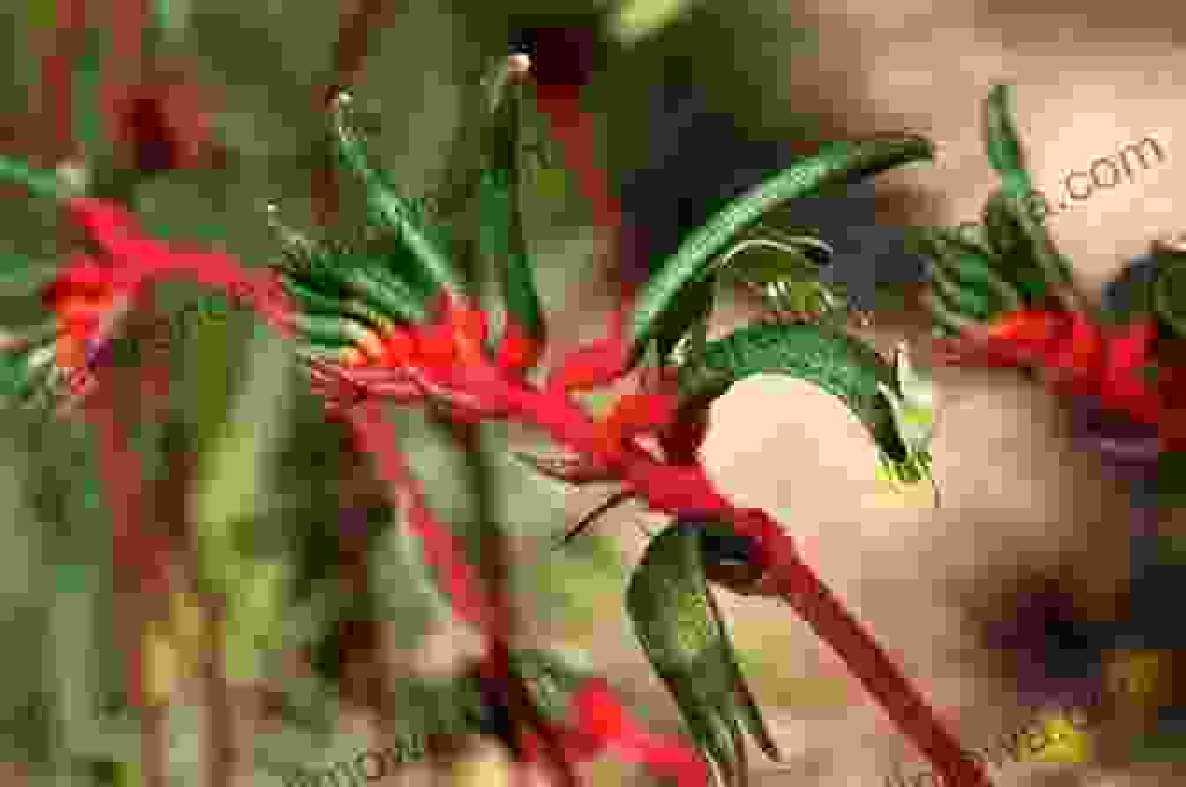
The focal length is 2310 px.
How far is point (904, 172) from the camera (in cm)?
42.8
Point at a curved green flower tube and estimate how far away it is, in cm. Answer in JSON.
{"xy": [835, 374], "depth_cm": 42.2}
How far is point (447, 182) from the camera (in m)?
0.447
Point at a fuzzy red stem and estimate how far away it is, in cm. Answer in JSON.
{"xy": [424, 519], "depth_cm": 46.5}
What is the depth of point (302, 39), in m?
0.465
